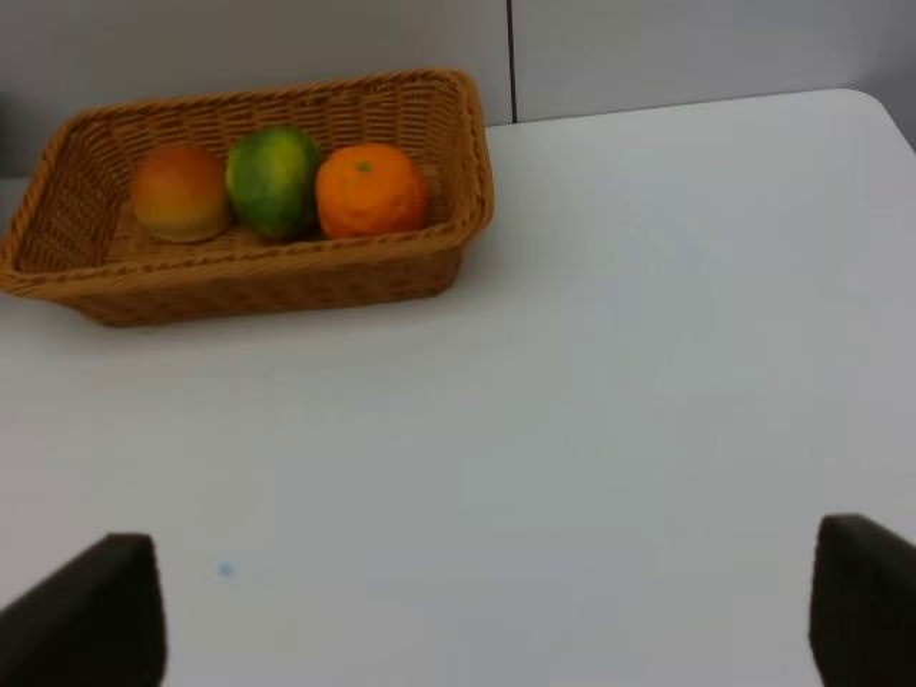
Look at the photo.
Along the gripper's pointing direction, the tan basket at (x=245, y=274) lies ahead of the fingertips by 36.2cm.
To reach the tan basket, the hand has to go left.
